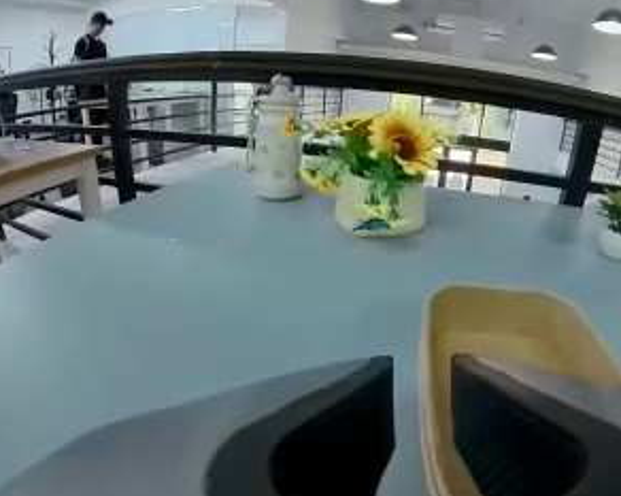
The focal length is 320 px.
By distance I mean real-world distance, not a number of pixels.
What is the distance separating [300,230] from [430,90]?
0.467m

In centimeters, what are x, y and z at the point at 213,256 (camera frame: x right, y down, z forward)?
(-11.0, 1.0, 38.2)

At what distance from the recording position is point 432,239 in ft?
1.353

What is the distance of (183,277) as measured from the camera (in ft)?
1.127

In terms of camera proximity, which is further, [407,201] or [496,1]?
[496,1]

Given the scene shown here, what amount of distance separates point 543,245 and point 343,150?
0.316m

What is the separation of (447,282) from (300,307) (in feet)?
0.505

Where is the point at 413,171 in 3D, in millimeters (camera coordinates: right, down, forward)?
(111, -84, 336)

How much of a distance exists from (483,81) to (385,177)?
1.508 ft

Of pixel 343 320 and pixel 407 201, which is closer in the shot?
pixel 343 320

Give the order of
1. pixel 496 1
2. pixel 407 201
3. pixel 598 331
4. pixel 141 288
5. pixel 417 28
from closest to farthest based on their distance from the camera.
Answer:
pixel 598 331, pixel 141 288, pixel 407 201, pixel 496 1, pixel 417 28

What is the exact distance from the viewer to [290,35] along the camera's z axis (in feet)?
15.715

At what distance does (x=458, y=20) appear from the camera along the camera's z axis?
4.493 metres

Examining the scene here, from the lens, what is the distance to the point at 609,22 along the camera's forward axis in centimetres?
205.4

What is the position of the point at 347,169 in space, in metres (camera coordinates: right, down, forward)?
(0.042, -0.094, 0.380)

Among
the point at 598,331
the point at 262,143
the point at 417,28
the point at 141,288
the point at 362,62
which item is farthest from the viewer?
the point at 417,28

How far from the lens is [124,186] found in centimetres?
113.6

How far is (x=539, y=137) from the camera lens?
476.7 centimetres

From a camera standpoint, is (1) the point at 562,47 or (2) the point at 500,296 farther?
(1) the point at 562,47

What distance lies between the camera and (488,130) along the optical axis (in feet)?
17.453

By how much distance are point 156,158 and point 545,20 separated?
6.186 metres

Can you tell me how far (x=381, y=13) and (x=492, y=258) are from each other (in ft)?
21.484

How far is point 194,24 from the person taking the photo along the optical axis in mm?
4927
